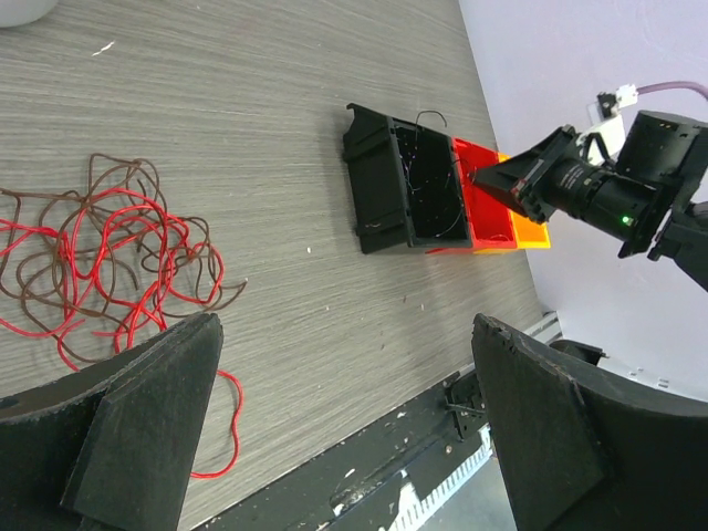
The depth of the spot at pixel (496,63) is 836 millimetres.
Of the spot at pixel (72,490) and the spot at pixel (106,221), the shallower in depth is the spot at pixel (72,490).
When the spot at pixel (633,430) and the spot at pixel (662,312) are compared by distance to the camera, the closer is the spot at pixel (633,430).
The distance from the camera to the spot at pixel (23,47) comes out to 298 millimetres.
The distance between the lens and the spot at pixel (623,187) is 420 millimetres.
